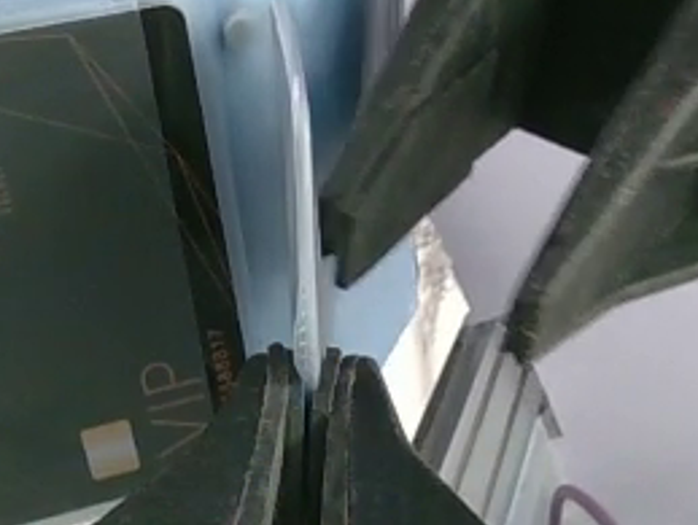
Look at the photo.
Does pixel (607, 367) sit beyond the 90 centimetres mark from the camera? Write 1 for yes and 0 for no.
0

Which is the more distant of pixel (621, 410) and pixel (74, 348)? Tell me briefly.
Pixel (621, 410) is further.

please estimate depth for pixel (49, 332)
Tell me briefly.
Its depth is about 17.6 centimetres.

So which is further, pixel (268, 84) or pixel (456, 415)? Tell me briefly.
Pixel (456, 415) sits farther back.

How far is pixel (607, 367) away from pixel (74, 348)? Tell me briefly.
52.9 centimetres

How much distance lies between pixel (106, 477) and pixel (621, 410), point to point? Tell me briefly.
I get 53.0 centimetres.

How far does the camera sit from pixel (106, 477)? Tell me briefly.
Depth: 18.9 centimetres.

Quick check: how far is pixel (268, 84) from pixel (49, 332)? Tell me briefly.
5.5 centimetres or so.

